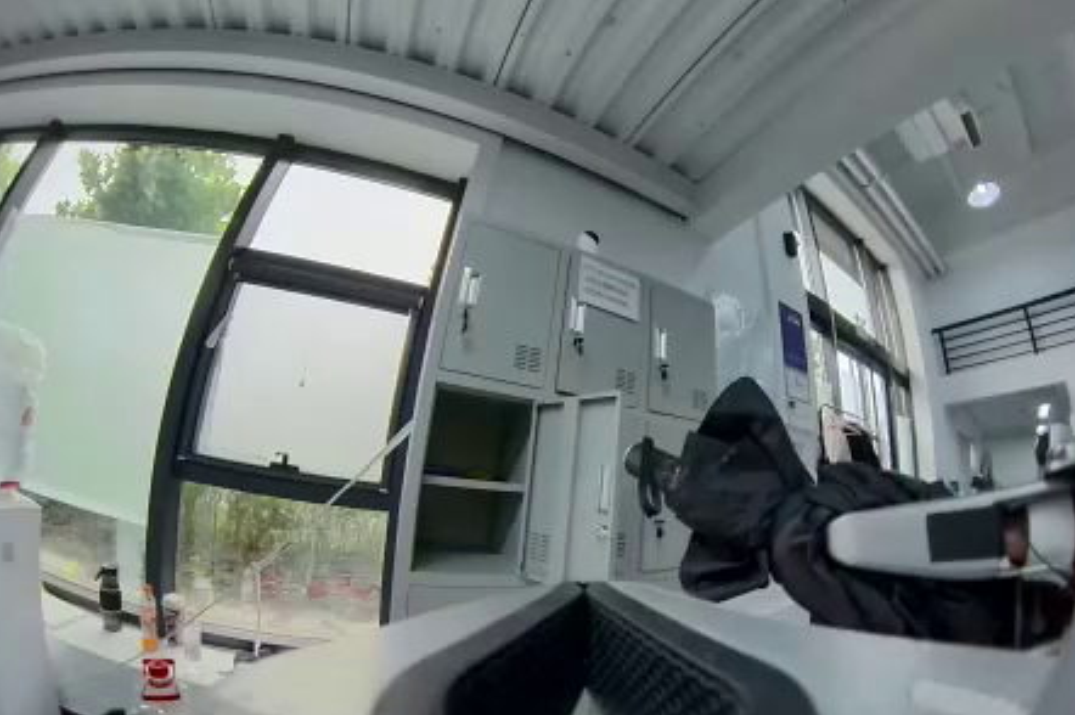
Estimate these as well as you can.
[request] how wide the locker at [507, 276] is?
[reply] About 9.5in.
